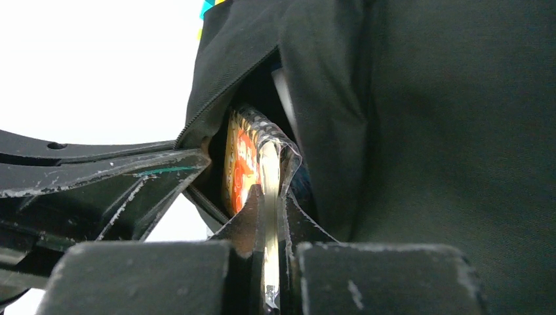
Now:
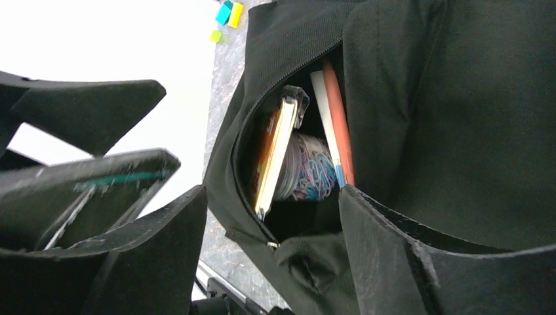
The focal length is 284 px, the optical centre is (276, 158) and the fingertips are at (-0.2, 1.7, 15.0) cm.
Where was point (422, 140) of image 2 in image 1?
[384, 139]
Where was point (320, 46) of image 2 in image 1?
[257, 55]
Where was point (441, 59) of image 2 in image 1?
[390, 48]
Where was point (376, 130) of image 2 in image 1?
[331, 136]
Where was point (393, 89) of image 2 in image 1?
[340, 91]
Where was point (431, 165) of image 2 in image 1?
[397, 166]
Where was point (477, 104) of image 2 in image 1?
[434, 95]
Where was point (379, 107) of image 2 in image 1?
[330, 112]
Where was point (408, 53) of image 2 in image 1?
[347, 51]
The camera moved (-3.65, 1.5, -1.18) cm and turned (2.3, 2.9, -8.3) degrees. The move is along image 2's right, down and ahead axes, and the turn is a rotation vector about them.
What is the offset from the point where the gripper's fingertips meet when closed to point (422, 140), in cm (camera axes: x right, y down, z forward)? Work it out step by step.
In image 1: (384, 139)
Lens distortion: small
With the camera's turn undone = (384, 139) rotated by (-2.3, -2.9, 8.3) degrees = (369, 165)
Disparity in x = 369 − 422 = -53 px
Pixels from centre = 369 − 276 = 93 px
Depth = (focal length × move right − pixels from centre × move ahead) ÷ disparity = (284 × (-3.65) − 93 × (-1.18)) ÷ (-53) = (-1036.6 − (-109.74)) ÷ (-53) = -926.86 ÷ (-53) = 17.5 cm
Right of the camera = (x − centre x) × depth ÷ focal length = (422 − 276) × 17.5 ÷ 284 = 9.0 cm
Down from the camera = (y − centre y) × depth ÷ focal length = (140 − 158) × 17.5 ÷ 284 = -1.1 cm
From the fingertips = (right, down, depth) − fingertips = (9.0, -1.1, 17.5) − (-0.2, 1.7, 15.0) = (9.2, -2.8, 2.5) cm
Between the fingers? no
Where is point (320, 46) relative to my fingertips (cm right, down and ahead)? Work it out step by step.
In image 1: (257, 55)
Lens distortion: small
With the camera's turn undone = (257, 55) rotated by (-2.3, -2.9, 8.3) degrees = (257, 65)
Disparity in x = 257 − 320 = -63 px
Pixels from centre = 257 − 276 = -19 px
Depth = (focal length × move right − pixels from centre × move ahead) ÷ disparity = (284 × (-3.65) − (-19) × (-1.18)) ÷ (-63) = (-1036.6 − 22.42) ÷ (-63) = -1059.02 ÷ (-63) = 16.8 cm
Right of the camera = (x − centre x) × depth ÷ focal length = (320 − 276) × 16.8 ÷ 284 = 2.6 cm
Down from the camera = (y − centre y) × depth ÷ focal length = (46 − 158) × 16.8 ÷ 284 = -6.6 cm
From the fingertips = (right, down, depth) − fingertips = (2.6, -6.6, 16.8) − (-0.2, 1.7, 15.0) = (2.8, -8.3, 1.8) cm
Between the fingers? no
